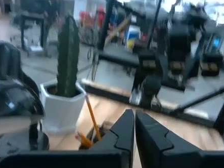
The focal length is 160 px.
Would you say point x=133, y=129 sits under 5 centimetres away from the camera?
no
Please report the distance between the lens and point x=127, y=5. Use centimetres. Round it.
142 centimetres
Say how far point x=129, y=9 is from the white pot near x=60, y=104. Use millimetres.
1222 millimetres
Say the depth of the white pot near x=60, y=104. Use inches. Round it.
21 inches
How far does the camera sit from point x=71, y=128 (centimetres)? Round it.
61 centimetres
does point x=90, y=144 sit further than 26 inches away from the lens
no
